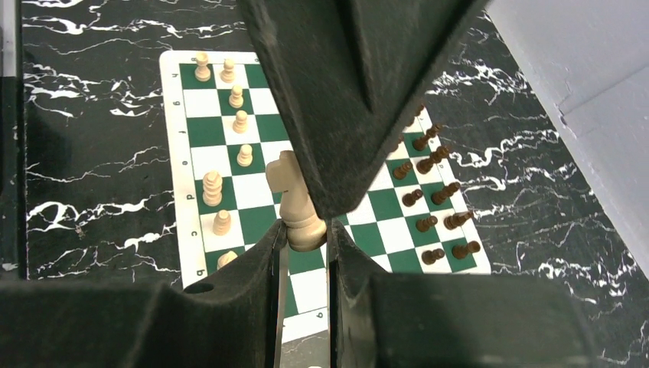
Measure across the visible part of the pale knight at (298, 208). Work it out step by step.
True size ~ 3.8 cm
Edge pixels: (280, 156), (312, 249)
Size in the image = sqrt((312 - 280)**2 + (249 - 156)**2) = 98 px
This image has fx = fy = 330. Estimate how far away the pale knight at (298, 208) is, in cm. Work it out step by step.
Depth = focal length * true size / size in the image = 330 * 3.8 / 98 = 12.8 cm
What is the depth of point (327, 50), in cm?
8.0
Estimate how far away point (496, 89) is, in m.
0.538
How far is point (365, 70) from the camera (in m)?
0.081
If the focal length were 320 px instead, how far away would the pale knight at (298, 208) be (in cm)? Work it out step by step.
Depth = focal length * true size / size in the image = 320 * 3.8 / 98 = 12.4 cm
